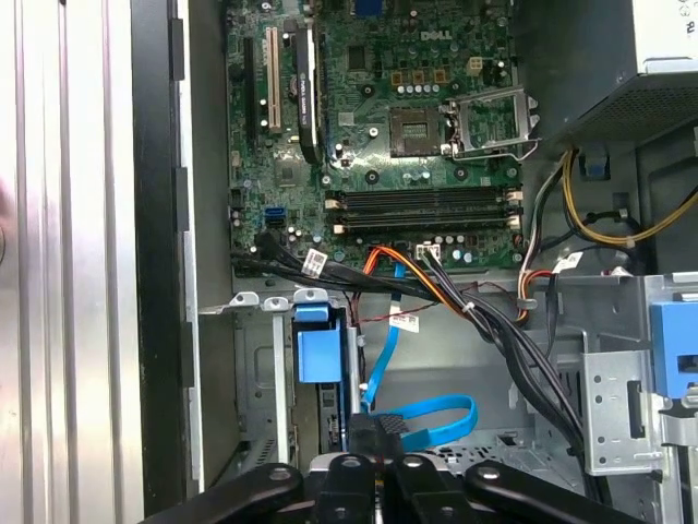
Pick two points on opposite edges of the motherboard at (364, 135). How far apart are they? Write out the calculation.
True span ≈ 24.5 cm
Edges: (229, 135), (528, 135)
Span in the image = 528 − 229 = 299 px
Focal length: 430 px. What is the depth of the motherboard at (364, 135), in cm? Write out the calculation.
Distance from the camera = focal length × true span ÷ span in the image = 430 × 24.5 ÷ 299 = 35.2 cm
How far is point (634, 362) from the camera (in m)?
0.21
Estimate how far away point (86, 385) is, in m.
0.38
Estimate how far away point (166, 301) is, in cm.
20.5
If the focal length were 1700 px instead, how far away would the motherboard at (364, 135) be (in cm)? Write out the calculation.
Distance from the camera = focal length × true span ÷ span in the image = 1700 × 24.5 ÷ 299 = 139.3 cm
